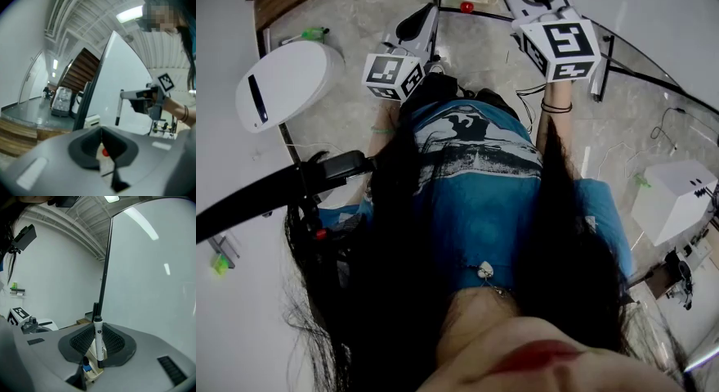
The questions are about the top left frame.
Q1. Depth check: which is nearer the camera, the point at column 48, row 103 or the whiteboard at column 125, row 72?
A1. whiteboard at column 125, row 72

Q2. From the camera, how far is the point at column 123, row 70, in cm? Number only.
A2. 35.6

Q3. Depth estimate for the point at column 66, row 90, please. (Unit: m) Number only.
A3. 2.181

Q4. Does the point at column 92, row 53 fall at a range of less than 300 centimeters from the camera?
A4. Yes.

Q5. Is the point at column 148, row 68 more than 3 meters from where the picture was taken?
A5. No.

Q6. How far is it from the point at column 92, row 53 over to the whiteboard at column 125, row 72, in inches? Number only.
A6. 80.9

